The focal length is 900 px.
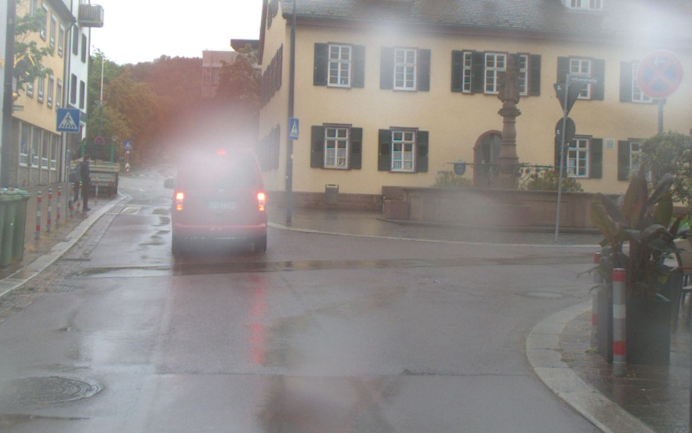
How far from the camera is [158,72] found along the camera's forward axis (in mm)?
23526

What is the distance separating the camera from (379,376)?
6914mm

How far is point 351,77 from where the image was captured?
35.0m

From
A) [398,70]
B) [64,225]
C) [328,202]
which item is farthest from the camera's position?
[398,70]

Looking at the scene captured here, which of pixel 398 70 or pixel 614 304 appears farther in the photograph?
pixel 398 70

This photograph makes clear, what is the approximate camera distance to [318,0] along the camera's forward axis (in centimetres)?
3524

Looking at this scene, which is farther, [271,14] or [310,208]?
[271,14]

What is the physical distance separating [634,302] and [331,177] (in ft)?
92.2

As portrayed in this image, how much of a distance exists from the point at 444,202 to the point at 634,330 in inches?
712

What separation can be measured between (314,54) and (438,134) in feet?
18.9

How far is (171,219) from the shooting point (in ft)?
50.3

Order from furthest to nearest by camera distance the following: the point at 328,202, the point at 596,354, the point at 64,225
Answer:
the point at 328,202 > the point at 64,225 > the point at 596,354

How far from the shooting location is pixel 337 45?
34832 mm

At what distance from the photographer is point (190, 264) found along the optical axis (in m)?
14.6

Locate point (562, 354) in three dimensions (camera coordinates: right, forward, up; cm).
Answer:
(178, 752, -108)

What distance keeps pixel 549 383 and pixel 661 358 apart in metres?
0.98

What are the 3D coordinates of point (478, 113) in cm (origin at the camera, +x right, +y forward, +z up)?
(529, 3584, 390)

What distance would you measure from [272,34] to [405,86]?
8.21 m

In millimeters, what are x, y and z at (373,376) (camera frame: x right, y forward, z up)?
(208, 6907, -1157)

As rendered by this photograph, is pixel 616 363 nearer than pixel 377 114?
Yes

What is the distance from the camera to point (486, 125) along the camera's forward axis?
118 feet

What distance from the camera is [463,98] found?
3571 cm

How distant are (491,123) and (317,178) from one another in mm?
7369
